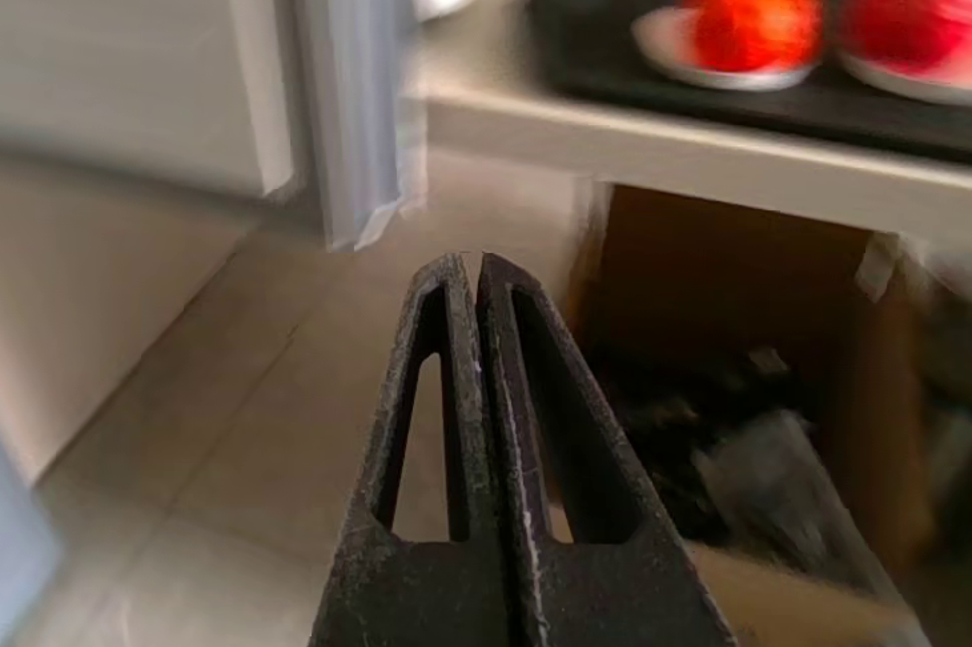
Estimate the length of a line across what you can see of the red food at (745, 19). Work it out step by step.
Actual size ≈ 7.5 cm
Edge pixels: (693, 19), (820, 19)
Apparent size = 820 - 693 = 127 px
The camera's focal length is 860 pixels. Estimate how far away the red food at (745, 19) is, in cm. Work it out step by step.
Distance from the camera = focal length · actual size / apparent size = 860 · 7.5 / 127 = 50.8 cm
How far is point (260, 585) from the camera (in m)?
1.22
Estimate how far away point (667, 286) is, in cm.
129.1
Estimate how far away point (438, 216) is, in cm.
180.1
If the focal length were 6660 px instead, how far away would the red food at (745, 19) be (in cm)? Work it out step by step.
Distance from the camera = focal length · actual size / apparent size = 6660 · 7.5 / 127 = 393.3 cm
